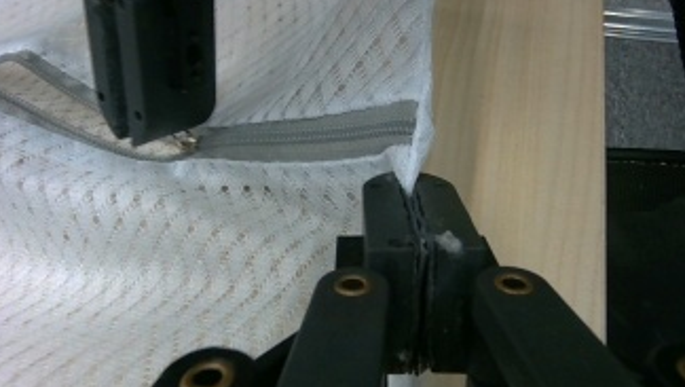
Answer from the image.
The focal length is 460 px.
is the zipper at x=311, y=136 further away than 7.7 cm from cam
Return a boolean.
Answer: True
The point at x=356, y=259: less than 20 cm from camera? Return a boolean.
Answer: True
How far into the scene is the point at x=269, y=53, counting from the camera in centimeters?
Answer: 17.7 cm.
